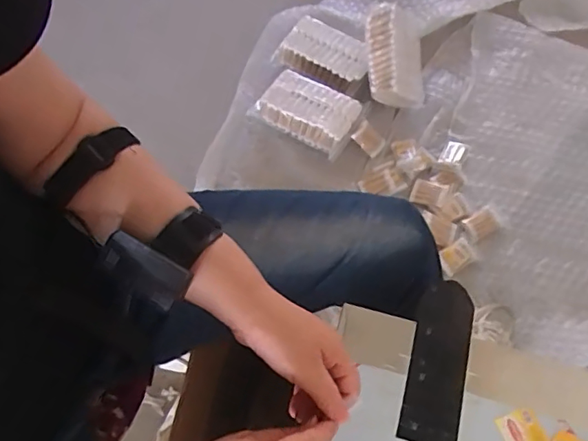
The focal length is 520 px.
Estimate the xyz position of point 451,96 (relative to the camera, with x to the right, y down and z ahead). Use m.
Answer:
(0.367, -0.290, 1.211)

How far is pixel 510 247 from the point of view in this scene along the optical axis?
42.14 inches

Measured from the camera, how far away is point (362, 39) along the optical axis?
1179 mm

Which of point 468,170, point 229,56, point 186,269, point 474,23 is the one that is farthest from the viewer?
point 229,56

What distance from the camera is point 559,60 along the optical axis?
122.8cm

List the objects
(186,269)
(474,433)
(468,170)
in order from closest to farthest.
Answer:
(186,269) < (474,433) < (468,170)

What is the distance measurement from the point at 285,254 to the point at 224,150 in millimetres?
699

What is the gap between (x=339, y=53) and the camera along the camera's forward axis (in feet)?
3.92

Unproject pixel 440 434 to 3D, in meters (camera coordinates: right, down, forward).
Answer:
(0.150, 0.219, 0.532)

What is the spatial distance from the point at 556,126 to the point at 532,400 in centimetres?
83.1

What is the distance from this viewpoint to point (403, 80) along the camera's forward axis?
44.55 inches

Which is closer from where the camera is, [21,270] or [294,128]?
[21,270]

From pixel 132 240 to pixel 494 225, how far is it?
882 mm

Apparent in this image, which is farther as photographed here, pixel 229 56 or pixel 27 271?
pixel 229 56

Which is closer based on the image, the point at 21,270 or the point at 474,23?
the point at 21,270

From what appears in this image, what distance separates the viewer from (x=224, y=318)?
0.42 metres

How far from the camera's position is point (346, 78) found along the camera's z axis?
1.18 metres

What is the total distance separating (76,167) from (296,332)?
0.698 feet

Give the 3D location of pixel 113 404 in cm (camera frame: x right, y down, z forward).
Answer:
(-19.9, 20.2, 57.3)

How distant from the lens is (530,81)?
122.4 cm

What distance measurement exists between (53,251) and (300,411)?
24.1 centimetres

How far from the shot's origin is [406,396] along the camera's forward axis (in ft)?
1.80

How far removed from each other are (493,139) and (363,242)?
702 millimetres
